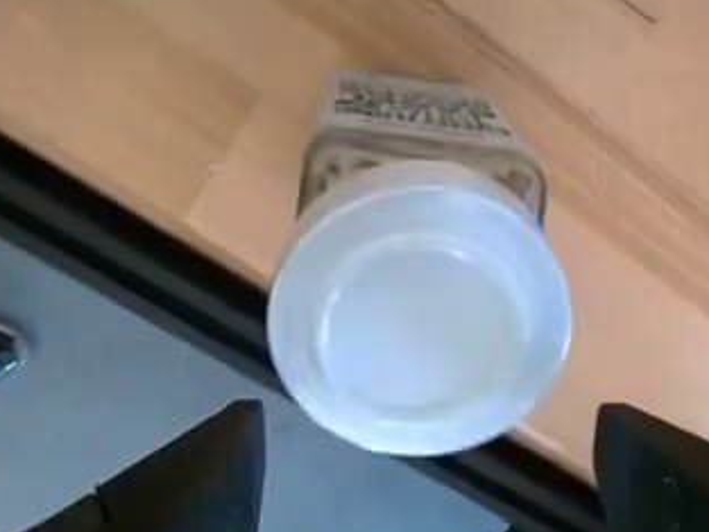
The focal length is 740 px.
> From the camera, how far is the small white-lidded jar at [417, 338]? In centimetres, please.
The small white-lidded jar at [417, 338] sits about 10.7 centimetres away.
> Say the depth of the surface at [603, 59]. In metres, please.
Somewhere near 0.194 metres.
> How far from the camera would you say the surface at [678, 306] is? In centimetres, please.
The depth is 22.2 centimetres.
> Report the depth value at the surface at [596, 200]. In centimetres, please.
Somewhere near 21.0 centimetres.
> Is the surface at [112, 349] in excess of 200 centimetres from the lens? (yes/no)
No
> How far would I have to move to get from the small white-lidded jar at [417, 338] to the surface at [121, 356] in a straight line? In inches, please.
Just about 36.4 inches.
